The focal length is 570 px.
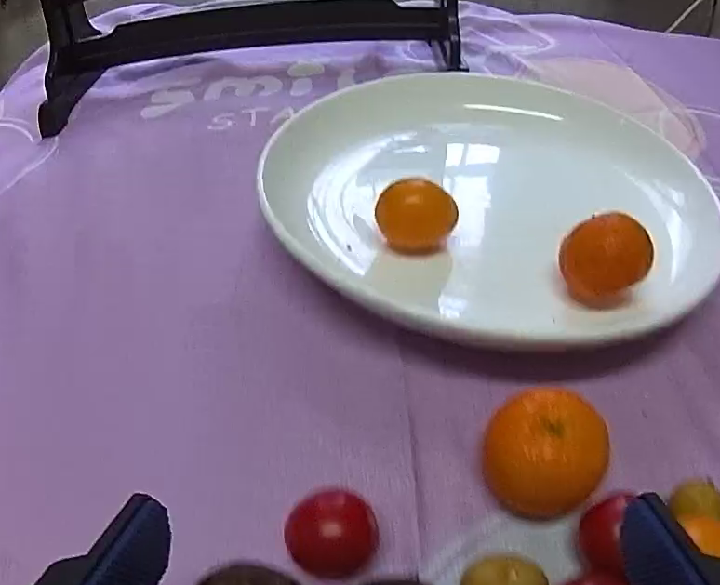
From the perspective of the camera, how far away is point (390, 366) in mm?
239

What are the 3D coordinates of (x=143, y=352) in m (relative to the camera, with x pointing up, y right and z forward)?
(-0.026, -0.099, 0.249)

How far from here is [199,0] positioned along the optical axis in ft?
3.271

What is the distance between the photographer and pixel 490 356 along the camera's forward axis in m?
0.242

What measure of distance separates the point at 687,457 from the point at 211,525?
191 millimetres

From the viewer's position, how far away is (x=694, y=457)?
20.1cm

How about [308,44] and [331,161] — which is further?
[308,44]

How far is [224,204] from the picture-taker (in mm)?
326

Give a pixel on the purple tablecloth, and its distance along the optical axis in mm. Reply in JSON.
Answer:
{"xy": [77, 338], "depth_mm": 256}

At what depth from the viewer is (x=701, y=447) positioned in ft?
0.669

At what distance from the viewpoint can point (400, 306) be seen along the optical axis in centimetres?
21.6

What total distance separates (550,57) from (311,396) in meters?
0.403

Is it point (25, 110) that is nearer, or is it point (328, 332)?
point (328, 332)

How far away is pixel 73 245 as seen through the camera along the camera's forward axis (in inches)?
12.07

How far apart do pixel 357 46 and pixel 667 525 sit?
490 mm

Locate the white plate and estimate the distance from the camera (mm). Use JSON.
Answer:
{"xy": [310, 217], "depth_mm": 298}

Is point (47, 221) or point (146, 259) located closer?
point (146, 259)

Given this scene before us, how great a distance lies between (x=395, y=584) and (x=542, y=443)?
0.065m

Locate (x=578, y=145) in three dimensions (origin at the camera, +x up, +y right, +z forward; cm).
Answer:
(10.2, 14.5, 35.8)
